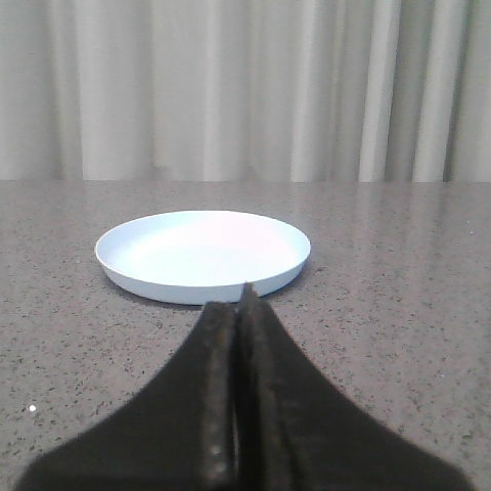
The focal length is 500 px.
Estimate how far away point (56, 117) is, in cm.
73.9
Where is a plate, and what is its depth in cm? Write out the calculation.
Location: (191, 258)
Endpoints: (97, 257), (306, 257)
Span in pixels = 306 - 97 = 209 px
Real span ~ 17.3 cm
Depth = focal length * real span / span in pixels = 500 * 17.3 / 209 = 41.4 cm
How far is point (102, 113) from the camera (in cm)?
71.8
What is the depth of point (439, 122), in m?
0.76
